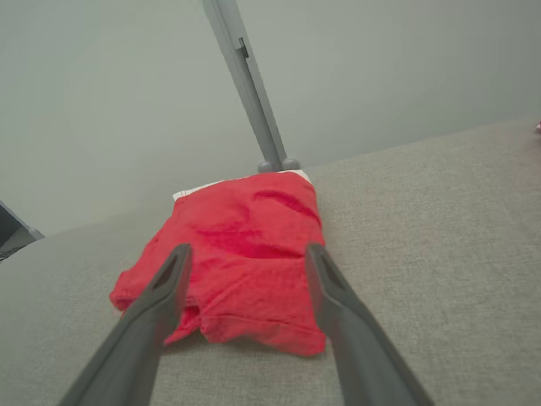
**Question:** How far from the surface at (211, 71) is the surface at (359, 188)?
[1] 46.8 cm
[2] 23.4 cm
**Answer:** 1

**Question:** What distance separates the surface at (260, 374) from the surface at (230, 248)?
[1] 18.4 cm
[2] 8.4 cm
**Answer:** 2

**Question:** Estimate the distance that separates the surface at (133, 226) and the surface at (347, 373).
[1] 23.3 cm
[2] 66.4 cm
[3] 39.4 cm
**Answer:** 3

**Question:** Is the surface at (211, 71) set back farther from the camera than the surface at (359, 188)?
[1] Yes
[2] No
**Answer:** 1

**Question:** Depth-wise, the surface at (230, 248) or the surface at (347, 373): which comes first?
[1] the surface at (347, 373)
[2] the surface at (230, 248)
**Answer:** 1

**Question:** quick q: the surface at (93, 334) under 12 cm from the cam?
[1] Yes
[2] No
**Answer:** 2

